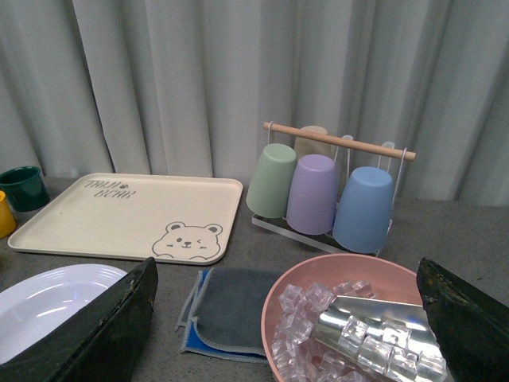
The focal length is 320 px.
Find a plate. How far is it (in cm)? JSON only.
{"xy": [170, 219], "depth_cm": 60.4}
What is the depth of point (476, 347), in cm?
7.6
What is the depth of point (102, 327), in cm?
7.0
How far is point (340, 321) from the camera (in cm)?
31.5
